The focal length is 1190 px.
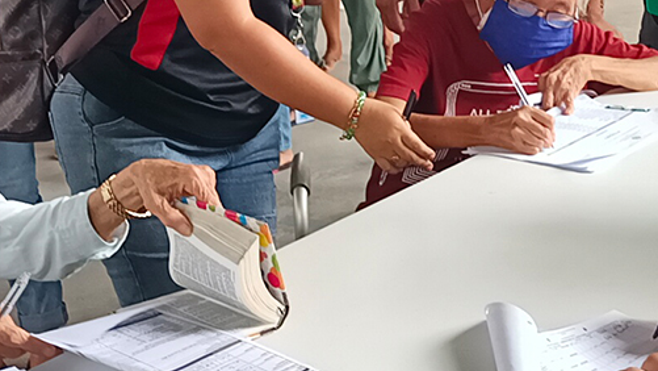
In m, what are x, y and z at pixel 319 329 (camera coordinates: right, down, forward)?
(-0.01, 0.18, 1.46)

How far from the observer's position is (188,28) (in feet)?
6.37

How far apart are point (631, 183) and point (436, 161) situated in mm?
495

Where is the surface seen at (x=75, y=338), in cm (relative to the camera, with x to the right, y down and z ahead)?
(-30, 18, 140)

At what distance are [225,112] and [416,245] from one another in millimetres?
481

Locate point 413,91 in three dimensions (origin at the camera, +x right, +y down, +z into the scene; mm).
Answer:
(179, -198, 2529)

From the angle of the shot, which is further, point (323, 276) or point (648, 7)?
point (648, 7)

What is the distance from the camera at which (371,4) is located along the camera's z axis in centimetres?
538

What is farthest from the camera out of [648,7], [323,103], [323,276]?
[648,7]

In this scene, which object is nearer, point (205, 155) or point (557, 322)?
point (557, 322)

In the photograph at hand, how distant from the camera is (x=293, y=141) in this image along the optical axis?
16.1 ft

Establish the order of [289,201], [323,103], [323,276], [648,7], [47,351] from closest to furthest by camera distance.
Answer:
1. [47,351]
2. [323,276]
3. [323,103]
4. [648,7]
5. [289,201]

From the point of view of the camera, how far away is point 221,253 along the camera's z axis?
1455 mm

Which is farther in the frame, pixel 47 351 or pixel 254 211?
pixel 254 211

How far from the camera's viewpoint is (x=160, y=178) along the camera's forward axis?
5.36 ft

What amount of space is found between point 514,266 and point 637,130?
78 cm

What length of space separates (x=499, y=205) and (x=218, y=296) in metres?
0.60

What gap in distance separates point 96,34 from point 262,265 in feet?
2.36

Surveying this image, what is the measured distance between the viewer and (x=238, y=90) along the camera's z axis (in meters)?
2.07

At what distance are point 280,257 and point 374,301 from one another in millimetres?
226

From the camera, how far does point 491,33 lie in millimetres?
2508

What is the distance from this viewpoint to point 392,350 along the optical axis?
4.56 feet

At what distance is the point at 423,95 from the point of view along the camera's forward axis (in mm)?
2625
